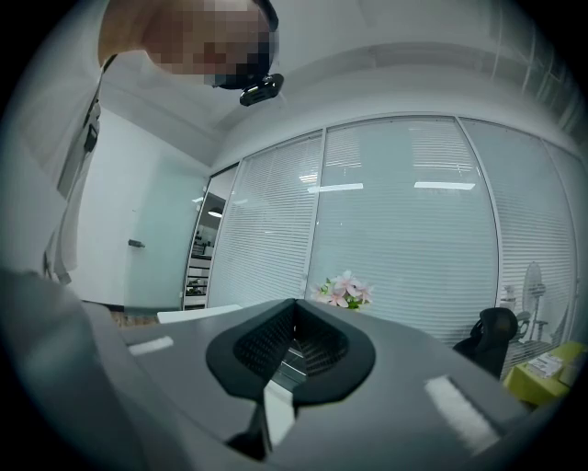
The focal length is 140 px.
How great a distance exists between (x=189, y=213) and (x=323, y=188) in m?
2.230

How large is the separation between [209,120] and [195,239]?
7.784 feet

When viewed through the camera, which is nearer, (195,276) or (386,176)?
(386,176)

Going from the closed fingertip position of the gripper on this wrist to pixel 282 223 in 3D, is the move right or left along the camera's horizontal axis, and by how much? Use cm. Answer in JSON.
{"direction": "left", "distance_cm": 8.3}

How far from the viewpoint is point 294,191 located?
103.7 centimetres

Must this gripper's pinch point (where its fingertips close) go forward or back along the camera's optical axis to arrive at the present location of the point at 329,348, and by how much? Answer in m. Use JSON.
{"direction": "back", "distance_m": 0.040}

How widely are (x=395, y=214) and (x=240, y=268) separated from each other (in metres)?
1.196

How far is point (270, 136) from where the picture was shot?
1.438 metres

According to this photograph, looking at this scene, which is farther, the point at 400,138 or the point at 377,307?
the point at 400,138

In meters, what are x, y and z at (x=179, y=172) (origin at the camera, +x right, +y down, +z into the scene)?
(-1.928, -1.010, 1.823)

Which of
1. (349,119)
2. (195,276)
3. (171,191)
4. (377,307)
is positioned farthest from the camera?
(195,276)

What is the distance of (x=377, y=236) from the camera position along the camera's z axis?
65.0 centimetres

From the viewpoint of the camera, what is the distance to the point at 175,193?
1805mm

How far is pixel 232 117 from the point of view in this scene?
81.09 inches

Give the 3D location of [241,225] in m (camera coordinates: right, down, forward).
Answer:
(-0.517, -0.067, 1.290)

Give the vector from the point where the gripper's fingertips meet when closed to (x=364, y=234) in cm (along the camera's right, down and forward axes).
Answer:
(37.4, -4.6, 58.2)

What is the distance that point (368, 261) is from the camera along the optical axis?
64.2 cm

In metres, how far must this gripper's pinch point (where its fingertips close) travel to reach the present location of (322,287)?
0.312

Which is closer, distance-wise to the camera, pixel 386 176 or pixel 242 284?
pixel 386 176

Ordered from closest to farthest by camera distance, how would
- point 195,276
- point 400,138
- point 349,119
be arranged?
point 400,138
point 349,119
point 195,276

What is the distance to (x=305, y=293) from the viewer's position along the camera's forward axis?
2.537 feet

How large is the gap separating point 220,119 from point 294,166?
2413 mm

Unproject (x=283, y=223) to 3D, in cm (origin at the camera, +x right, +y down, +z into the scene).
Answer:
(-8.3, -7.1, 101.4)

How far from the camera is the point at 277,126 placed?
142.7 cm

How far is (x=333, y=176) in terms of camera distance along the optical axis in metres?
0.875

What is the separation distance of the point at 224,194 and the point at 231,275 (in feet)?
4.134

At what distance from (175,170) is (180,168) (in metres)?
0.087
